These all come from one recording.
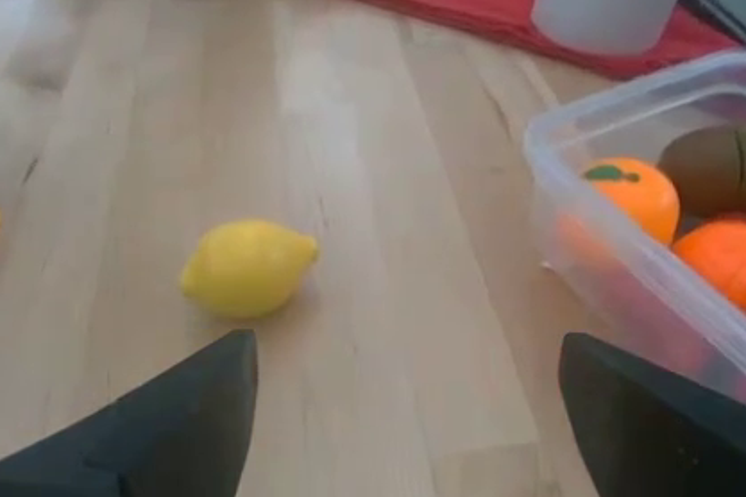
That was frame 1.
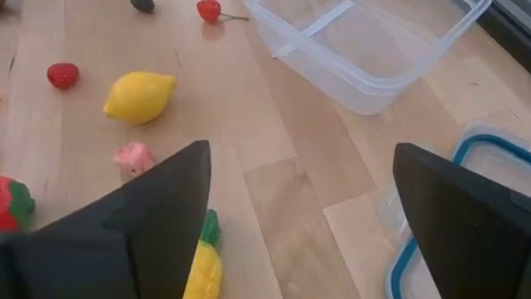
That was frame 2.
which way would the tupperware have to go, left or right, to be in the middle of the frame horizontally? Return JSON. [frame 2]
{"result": "left"}
